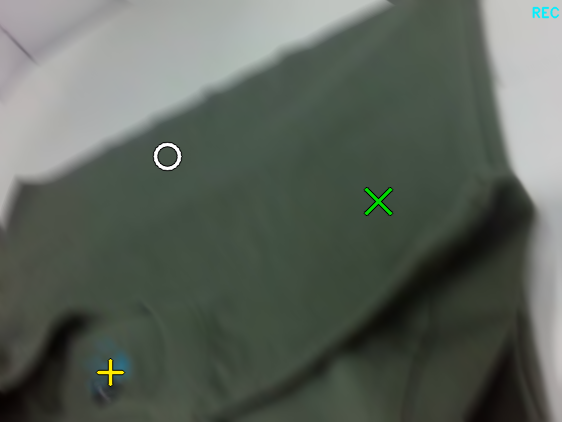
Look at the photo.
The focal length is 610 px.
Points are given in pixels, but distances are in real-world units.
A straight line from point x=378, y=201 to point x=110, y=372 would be nineteen centimetres long.
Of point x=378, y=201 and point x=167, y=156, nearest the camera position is point x=378, y=201.
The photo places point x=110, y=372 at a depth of thirty-seven centimetres.
